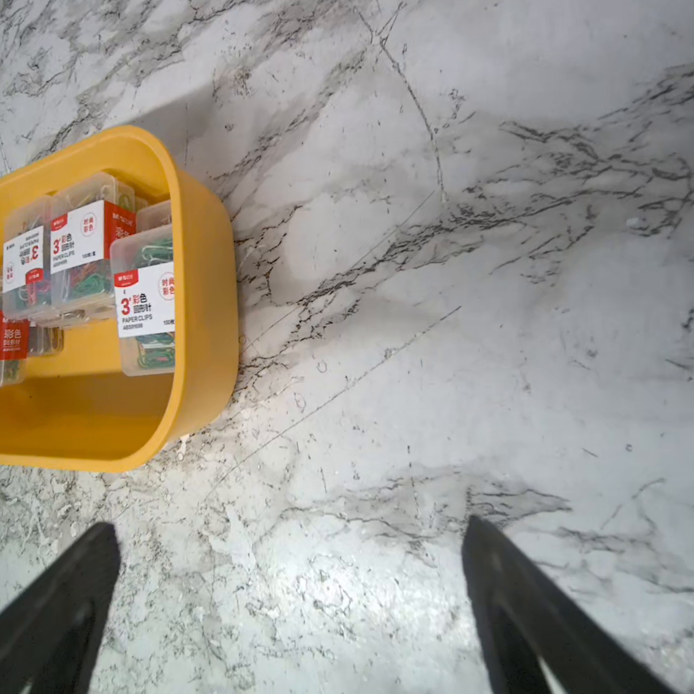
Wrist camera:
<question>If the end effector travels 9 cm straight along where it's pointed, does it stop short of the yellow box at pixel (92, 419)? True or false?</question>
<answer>True</answer>
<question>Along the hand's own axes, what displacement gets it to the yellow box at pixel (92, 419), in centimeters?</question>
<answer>14.4 cm to the left, 10.6 cm down, 16.9 cm forward</answer>
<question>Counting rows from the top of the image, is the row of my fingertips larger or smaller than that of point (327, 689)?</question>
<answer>Smaller</answer>
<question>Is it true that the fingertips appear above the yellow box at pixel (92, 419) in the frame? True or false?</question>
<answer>False</answer>
